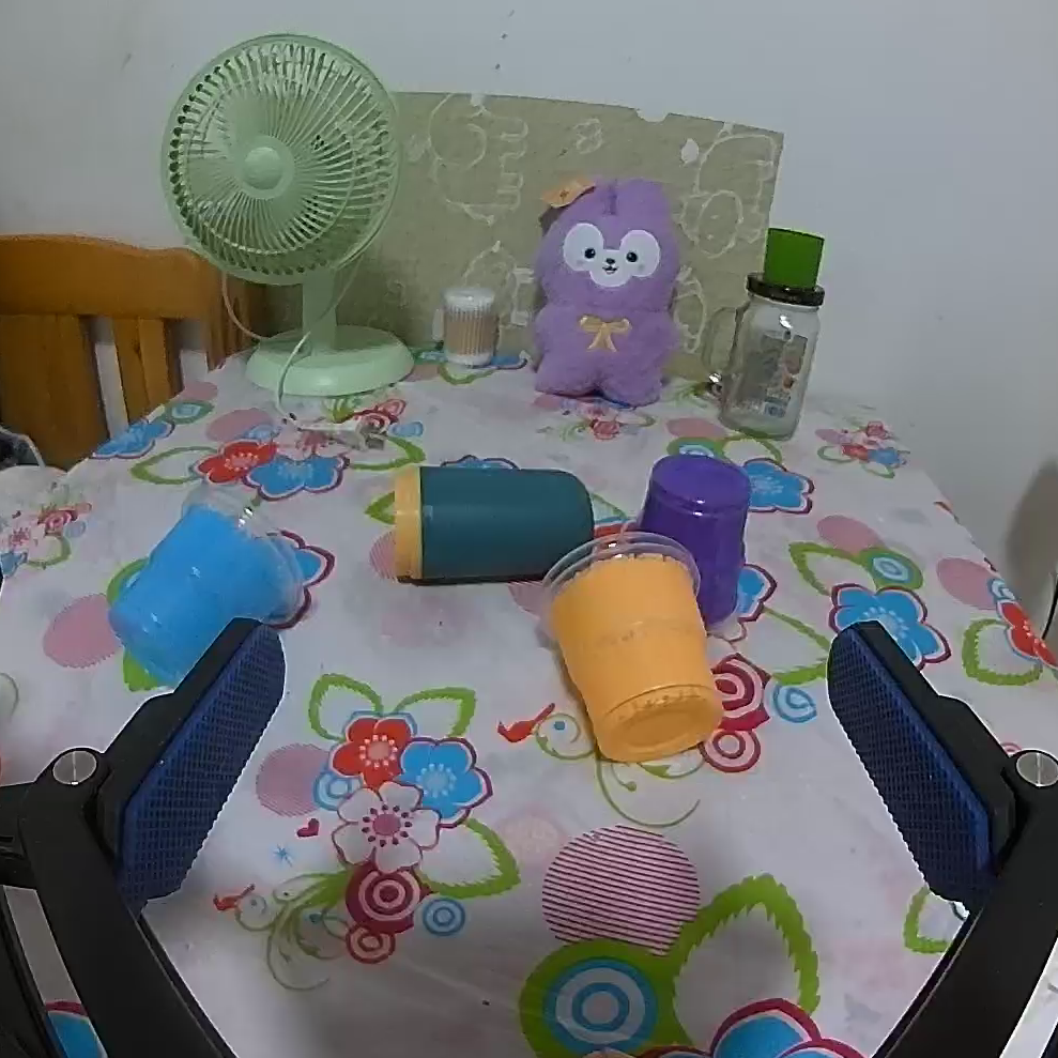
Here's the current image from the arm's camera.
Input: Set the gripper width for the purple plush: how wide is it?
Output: 4.9 inches
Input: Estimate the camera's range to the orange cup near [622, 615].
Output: 10.1 inches
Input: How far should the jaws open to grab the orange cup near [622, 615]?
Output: 2.3 inches
